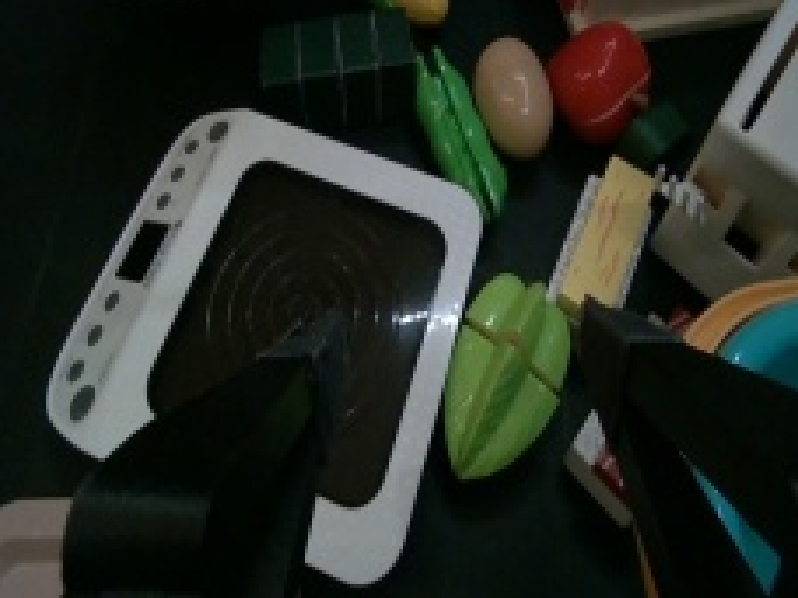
the egg seen at (512, 89) breadth = 4 cm
the egg seen at (512, 89) camera distance = 32 cm
